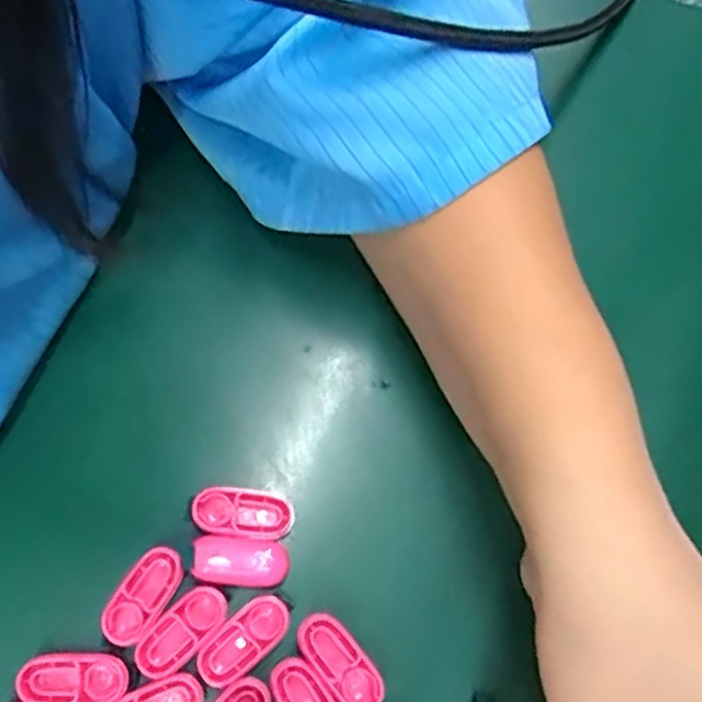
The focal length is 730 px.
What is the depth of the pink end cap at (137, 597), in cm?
23.9
